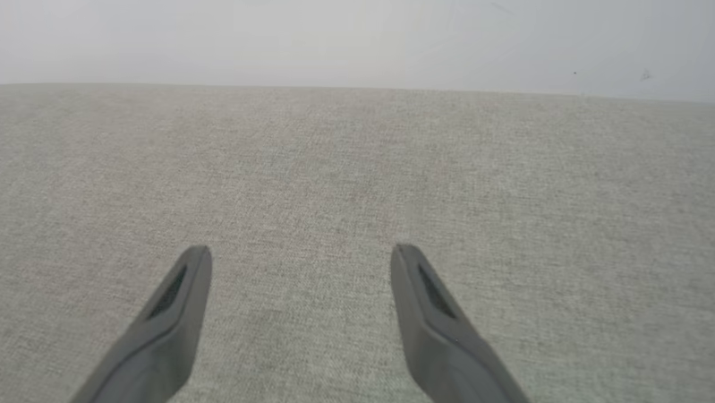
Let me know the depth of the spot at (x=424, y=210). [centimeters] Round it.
21 centimeters.
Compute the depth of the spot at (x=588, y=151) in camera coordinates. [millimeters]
253 millimeters.
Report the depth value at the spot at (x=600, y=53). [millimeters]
464 millimeters.
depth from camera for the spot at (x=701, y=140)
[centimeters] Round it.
27 centimeters.
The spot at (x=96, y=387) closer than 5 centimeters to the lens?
No.
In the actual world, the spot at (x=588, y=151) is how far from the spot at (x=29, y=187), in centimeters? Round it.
31 centimeters.
